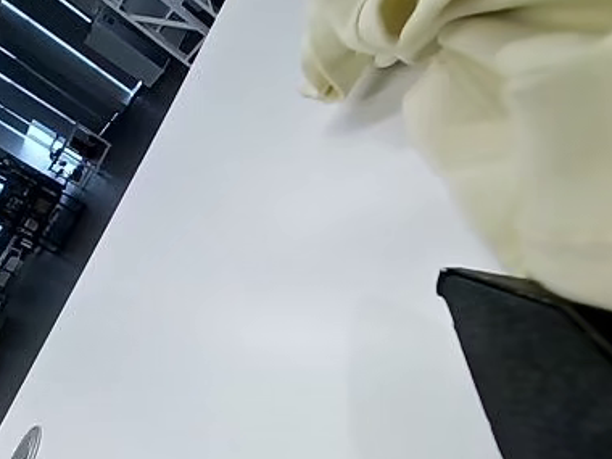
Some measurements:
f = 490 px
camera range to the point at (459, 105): 13.8 cm
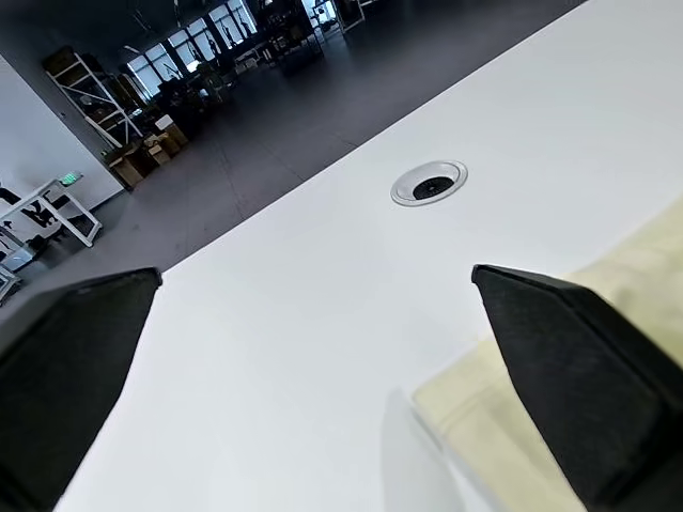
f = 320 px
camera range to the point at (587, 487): 5.4 cm
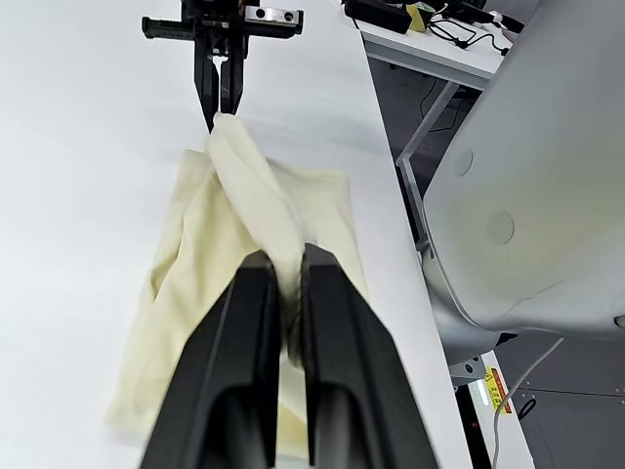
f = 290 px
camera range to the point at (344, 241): 28.0 cm
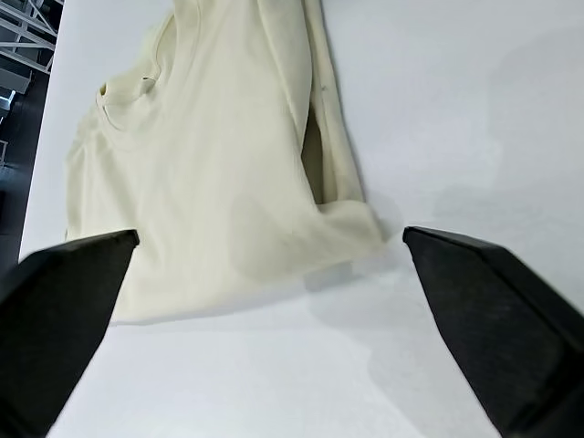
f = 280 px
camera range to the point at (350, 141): 13.0 cm
